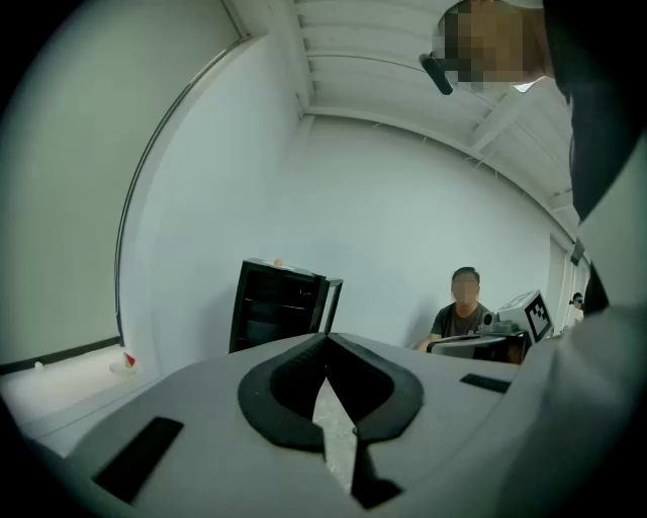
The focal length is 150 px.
Find the depth of the spot at (375,252).
Estimated at 137 cm.

If I drew a straight line from the spot at (450,246) to the spot at (401,175), how long would it be?
It comes to 89 cm.

More than 60 cm between the camera and the spot at (450,246)?
yes

Find the depth of the spot at (446,288).
Roughly 132 cm from the viewpoint.

Distance, the spot at (446,288) to the spot at (375,252)?
Somewhere around 88 cm.

Determine whether the spot at (401,175) is located at a distance greater than 60 cm from the camera.
yes

